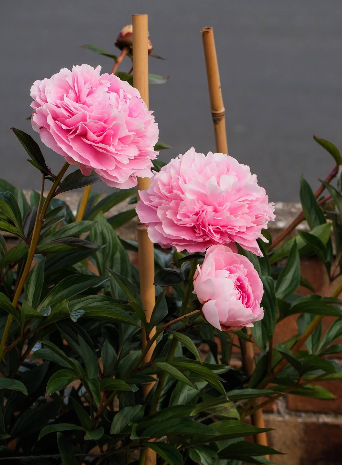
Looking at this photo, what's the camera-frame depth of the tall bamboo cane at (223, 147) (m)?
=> The tall bamboo cane at (223, 147) sits 0.879 meters from the camera.
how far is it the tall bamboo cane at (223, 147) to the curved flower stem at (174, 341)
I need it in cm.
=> The segment joining the tall bamboo cane at (223, 147) and the curved flower stem at (174, 341) has a length of 27.6 centimeters.
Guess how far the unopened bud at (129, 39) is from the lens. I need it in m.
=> The distance between the lens and the unopened bud at (129, 39) is 0.905 meters.
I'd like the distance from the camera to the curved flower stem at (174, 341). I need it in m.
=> Relative to the camera, the curved flower stem at (174, 341) sits at a depth of 0.699 meters.
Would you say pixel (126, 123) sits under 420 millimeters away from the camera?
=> No
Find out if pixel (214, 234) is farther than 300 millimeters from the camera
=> Yes
